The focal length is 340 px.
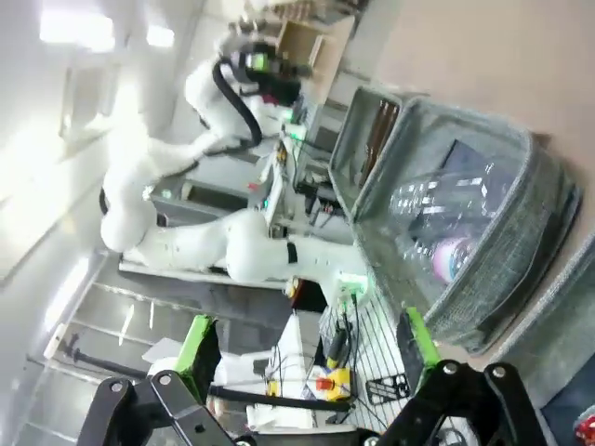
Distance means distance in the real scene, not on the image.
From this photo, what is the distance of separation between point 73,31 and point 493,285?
10.636ft

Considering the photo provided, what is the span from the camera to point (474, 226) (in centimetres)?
38.3

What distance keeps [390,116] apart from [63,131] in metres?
3.04

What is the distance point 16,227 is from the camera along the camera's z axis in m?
2.15

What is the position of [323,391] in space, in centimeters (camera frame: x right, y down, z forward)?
(6.8, 44.4, 85.2)

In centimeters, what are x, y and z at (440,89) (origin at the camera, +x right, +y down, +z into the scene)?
(24.9, -24.6, 52.2)

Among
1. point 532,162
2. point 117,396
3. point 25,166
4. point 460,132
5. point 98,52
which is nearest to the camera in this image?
point 117,396

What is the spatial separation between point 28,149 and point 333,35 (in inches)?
99.23

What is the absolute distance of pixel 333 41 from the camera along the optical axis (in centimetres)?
192.6

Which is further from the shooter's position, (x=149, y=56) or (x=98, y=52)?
(x=149, y=56)

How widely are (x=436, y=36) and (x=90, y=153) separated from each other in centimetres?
348.3

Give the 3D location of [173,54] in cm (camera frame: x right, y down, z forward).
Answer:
(-168.8, -237.3, 391.9)

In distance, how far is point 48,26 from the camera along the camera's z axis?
175.1cm

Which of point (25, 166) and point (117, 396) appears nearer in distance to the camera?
point (117, 396)

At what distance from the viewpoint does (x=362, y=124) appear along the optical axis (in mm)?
751

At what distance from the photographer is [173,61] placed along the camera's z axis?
399.6 cm

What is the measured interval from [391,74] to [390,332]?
61.8cm

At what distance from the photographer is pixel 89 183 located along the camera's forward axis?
3.14 meters

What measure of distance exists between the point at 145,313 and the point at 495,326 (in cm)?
389.8

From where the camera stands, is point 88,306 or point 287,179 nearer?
point 287,179

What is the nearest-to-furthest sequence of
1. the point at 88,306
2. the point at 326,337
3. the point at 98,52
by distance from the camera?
the point at 326,337 → the point at 98,52 → the point at 88,306

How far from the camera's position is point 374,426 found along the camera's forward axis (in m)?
0.69

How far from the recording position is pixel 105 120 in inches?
120.79
